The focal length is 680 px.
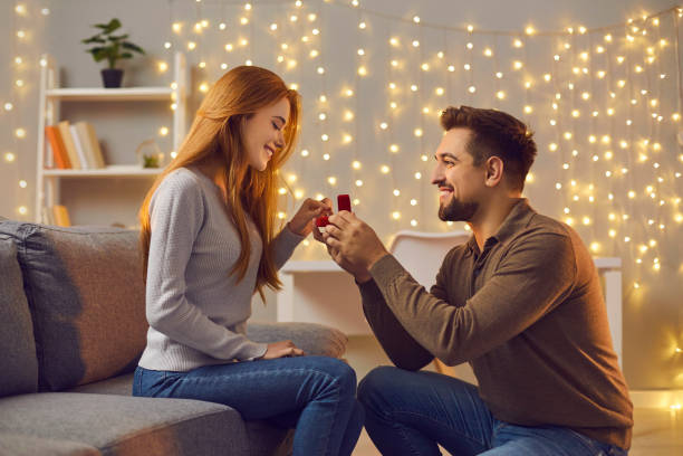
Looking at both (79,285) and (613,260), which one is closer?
(79,285)

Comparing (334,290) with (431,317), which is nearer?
(431,317)

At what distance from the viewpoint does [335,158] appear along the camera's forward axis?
336 cm

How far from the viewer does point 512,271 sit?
127 centimetres

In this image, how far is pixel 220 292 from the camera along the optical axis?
147 cm

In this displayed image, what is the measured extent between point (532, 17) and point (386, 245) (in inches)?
53.1

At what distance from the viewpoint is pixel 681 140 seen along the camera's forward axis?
322 cm

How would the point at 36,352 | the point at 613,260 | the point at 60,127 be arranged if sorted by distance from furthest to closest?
the point at 60,127, the point at 613,260, the point at 36,352

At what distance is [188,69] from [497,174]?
229cm

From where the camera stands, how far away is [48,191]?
328 centimetres

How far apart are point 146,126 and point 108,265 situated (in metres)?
1.81

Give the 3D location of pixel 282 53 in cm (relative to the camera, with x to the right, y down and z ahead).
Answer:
(-29, -87, 337)

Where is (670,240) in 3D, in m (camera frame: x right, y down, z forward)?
(1.59, 0.06, 3.28)

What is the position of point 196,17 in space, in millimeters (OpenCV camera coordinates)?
(-725, -1056, 3398)

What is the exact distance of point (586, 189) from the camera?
331 centimetres

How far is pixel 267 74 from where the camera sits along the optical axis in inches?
63.2

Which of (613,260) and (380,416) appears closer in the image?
(380,416)

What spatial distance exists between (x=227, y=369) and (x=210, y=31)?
2.40 metres

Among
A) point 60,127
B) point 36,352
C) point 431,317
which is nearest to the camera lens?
point 431,317

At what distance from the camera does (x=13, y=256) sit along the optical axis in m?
1.50

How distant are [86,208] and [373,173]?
4.77ft

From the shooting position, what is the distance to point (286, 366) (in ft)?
4.55

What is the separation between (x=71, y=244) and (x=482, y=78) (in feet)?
7.56
